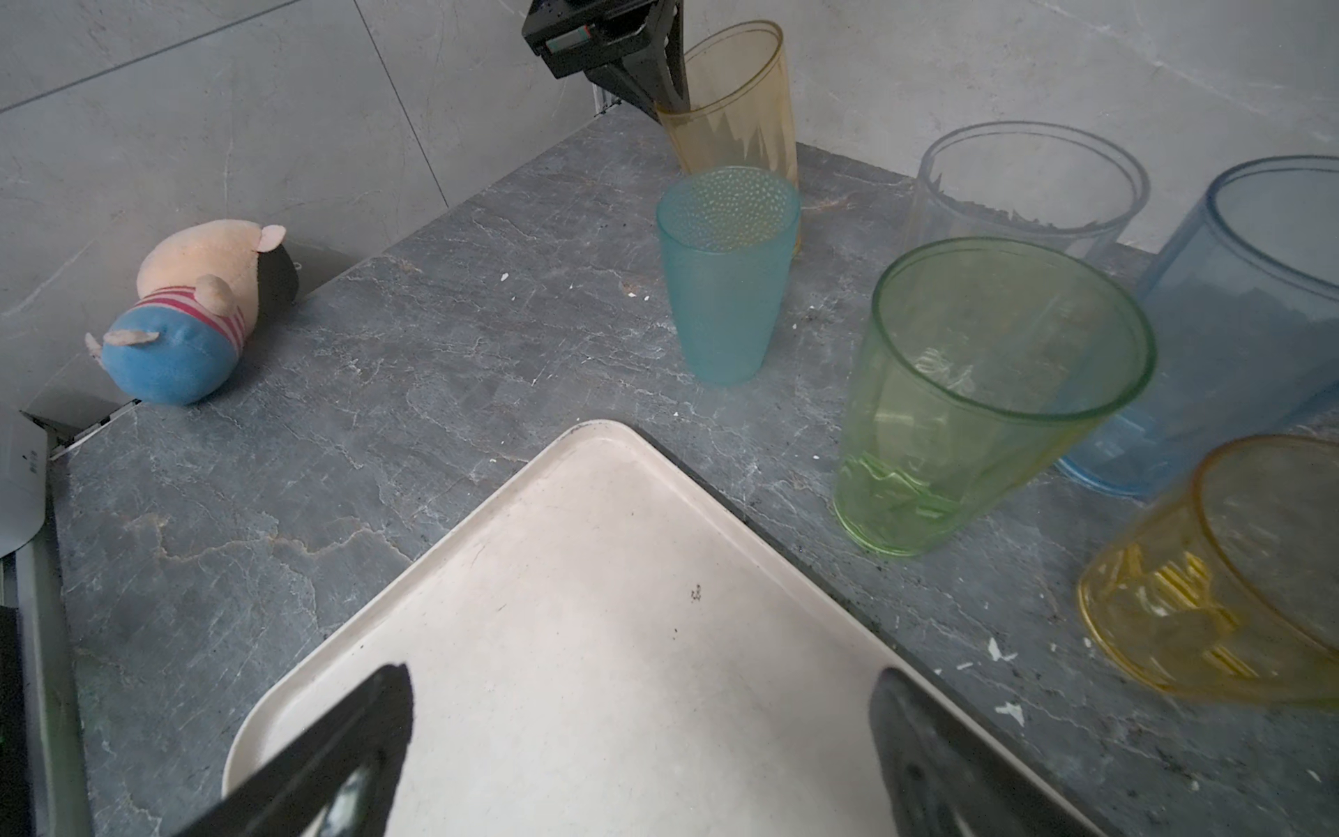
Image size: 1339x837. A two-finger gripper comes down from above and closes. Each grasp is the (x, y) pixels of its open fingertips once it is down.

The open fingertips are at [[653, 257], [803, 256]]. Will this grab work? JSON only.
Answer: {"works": true}

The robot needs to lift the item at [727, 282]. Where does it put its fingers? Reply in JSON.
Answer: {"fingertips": [[653, 260], [803, 251]]}

